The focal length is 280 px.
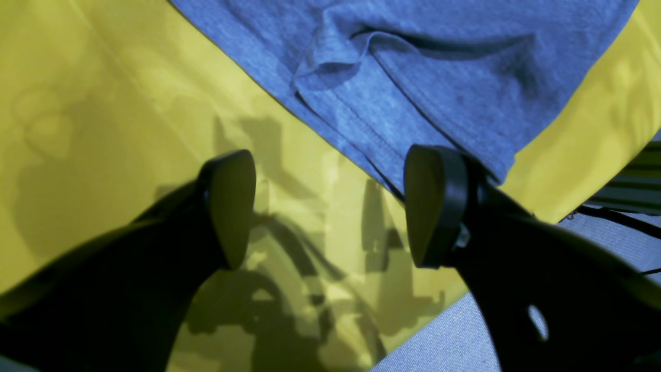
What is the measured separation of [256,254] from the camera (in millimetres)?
162

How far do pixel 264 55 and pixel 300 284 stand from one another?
0.131m

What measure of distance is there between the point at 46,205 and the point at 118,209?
1.49 inches

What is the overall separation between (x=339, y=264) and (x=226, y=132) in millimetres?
100

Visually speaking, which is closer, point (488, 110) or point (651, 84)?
point (488, 110)

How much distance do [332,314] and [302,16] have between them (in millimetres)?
167

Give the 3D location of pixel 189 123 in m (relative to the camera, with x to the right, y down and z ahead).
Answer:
(-0.081, -0.037, 0.155)

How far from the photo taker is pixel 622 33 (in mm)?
195

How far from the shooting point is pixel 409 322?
17.4 cm

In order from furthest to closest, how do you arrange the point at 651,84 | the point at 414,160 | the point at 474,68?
the point at 651,84 > the point at 474,68 > the point at 414,160

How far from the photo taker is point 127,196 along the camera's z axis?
153mm

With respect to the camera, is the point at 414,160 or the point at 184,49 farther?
the point at 184,49

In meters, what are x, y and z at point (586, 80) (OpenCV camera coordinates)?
(0.176, -0.076, 0.195)

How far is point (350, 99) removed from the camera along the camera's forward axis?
14.8 cm

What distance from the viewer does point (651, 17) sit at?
19.8 centimetres

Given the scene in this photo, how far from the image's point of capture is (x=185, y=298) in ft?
0.243

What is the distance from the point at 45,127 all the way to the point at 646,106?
1.270ft

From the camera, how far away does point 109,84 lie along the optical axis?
15.0 centimetres

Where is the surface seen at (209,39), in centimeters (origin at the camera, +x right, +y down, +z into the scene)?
(-6.9, -8.3, 15.4)

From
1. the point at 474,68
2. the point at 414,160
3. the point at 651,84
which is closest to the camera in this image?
the point at 414,160

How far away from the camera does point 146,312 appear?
61mm

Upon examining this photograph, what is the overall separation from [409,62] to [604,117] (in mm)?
166

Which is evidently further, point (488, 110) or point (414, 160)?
point (488, 110)
